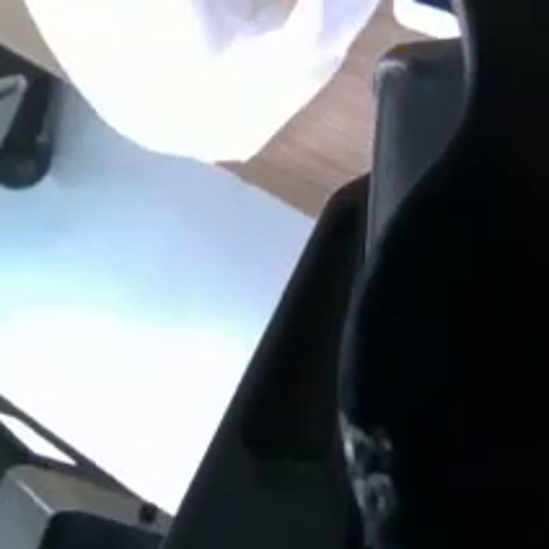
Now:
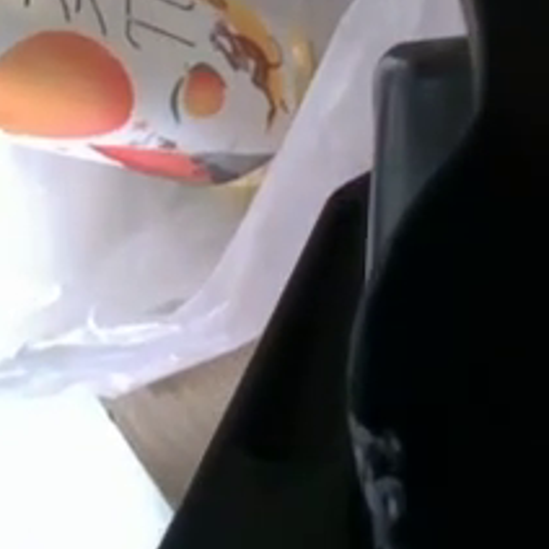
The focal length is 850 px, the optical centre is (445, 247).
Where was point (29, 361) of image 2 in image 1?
[197, 120]
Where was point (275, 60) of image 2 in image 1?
out of view
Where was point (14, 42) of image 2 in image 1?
out of view
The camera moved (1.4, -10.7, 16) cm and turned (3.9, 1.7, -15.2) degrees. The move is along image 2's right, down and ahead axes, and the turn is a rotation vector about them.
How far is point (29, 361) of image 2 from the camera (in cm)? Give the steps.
In image 1: (197, 120)
Lens distortion: small
Corrected for the turn = (197, 120) rotated by (-3.9, -1.7, 15.2) degrees = (207, 114)
Shift in y = 114 - 361 = -247 px
Pixels from centre = 114 - 247 = -133 px
Depth = (focal length * move down - pixels from centre * move ahead) / shift = (850 * (-10.7) - (-133) * 16) / (-247) = (-9095 - (-2128)) / (-247) = -6967 / (-247) = 28.2 cm
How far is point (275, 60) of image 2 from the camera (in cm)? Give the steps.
In image 1: out of view, so can't triangulate
Depth: about 27.9 cm
